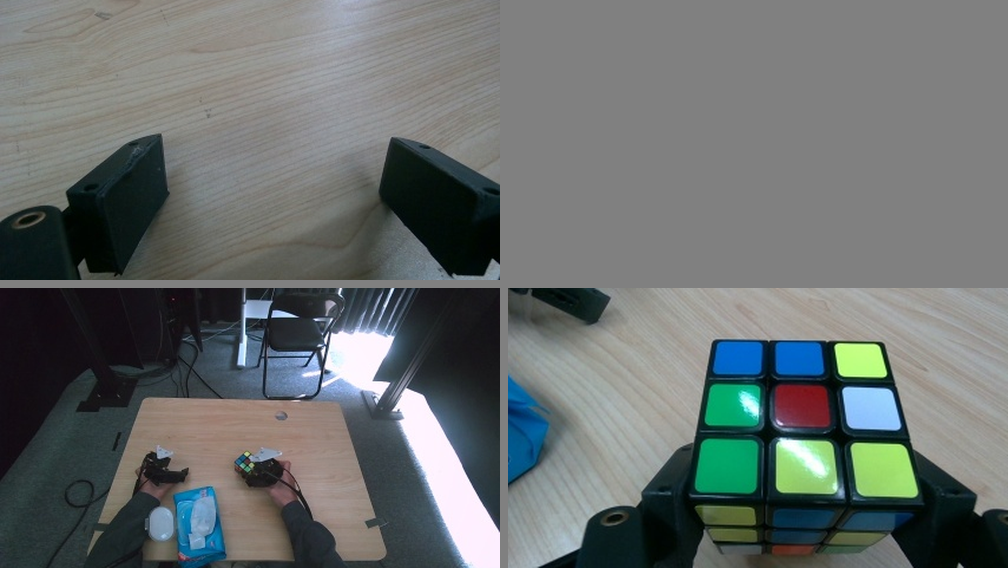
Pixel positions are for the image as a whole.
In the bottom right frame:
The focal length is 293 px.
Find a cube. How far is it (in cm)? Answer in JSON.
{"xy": [802, 423], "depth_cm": 7.6}
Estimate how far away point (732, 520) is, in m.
0.076
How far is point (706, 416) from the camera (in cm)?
7.7
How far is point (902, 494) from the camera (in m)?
0.068
